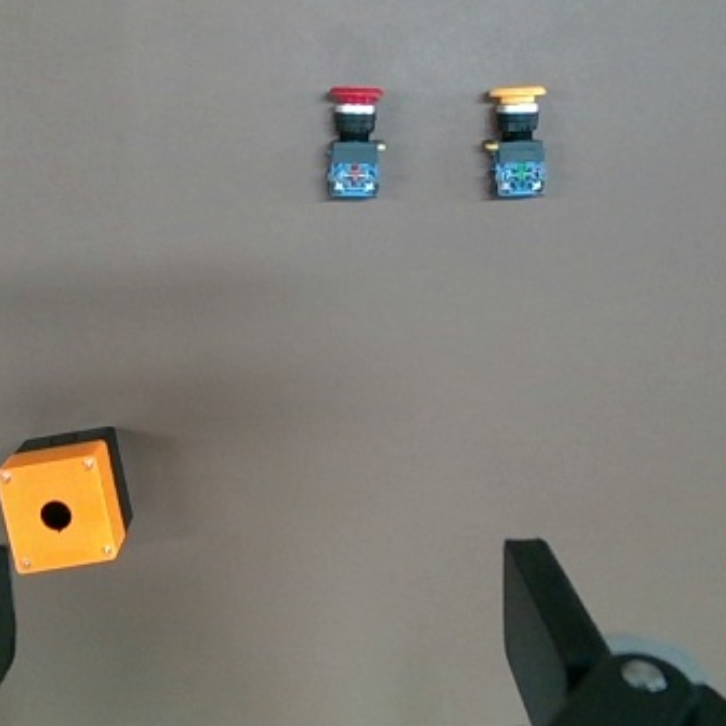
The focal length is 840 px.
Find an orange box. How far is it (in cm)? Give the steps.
Pixel: (61, 487)
Edges: (3, 511), (126, 490)
Size in pixels = √((126 - 3)² + (511 - 490)²) = 125 px
Physical size ≈ 8.5 cm
Distance from the camera = focal length · physical size / size in pixels = 840 · 8.5 / 125 = 57.1 cm
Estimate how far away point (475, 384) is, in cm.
63.3
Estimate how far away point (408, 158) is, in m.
0.611
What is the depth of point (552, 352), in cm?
63.0
